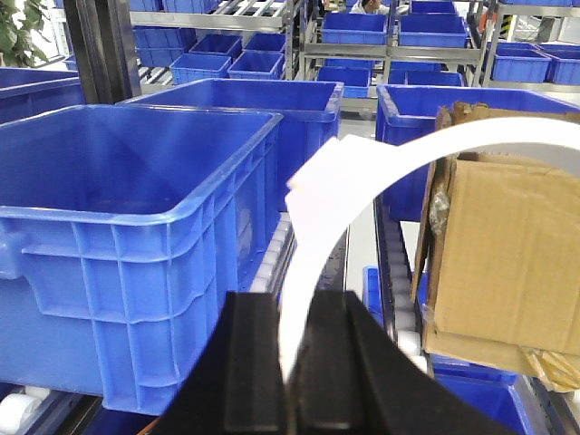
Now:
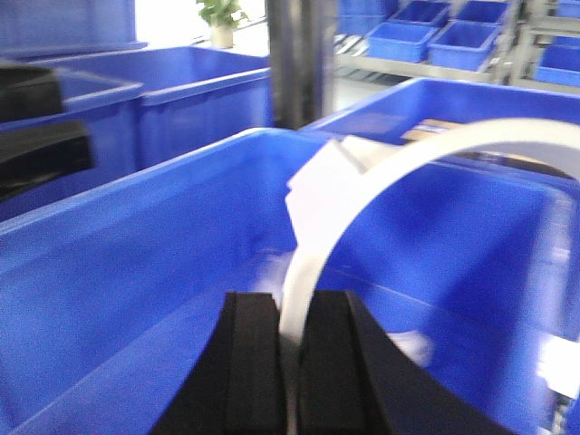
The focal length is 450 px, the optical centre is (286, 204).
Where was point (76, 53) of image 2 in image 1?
out of view
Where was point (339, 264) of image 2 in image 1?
[161, 198]
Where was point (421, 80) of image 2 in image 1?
[210, 80]
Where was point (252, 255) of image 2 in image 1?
[90, 206]
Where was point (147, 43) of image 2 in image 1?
out of view
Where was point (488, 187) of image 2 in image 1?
[243, 119]
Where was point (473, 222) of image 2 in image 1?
[240, 144]
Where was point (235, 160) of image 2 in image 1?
[64, 126]
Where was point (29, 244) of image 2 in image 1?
out of view
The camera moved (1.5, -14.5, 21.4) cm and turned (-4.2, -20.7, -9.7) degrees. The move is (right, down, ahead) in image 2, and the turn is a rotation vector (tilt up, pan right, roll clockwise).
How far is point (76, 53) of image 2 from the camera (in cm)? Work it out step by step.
Match in image 1: out of view, so can't triangulate
Depth ≈ 101.3 cm
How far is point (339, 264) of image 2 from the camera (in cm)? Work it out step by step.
Match in image 1: (161, 198)
Lens distortion: small
Corrected for the turn = (161, 198) rotated by (4.2, 20.7, 9.7) degrees = (331, 159)
Disparity in y = 159 - 264 = -105 px
Pixels from centre = 159 - 204 = -45 px
Depth = (focal length · move down - pixels from centre · move ahead) / disparity = (450 · (-14.5) - (-45) · 21.4) / (-105) = (-6525 - (-963)) / (-105) = -5562 / (-105) = 53.0 cm
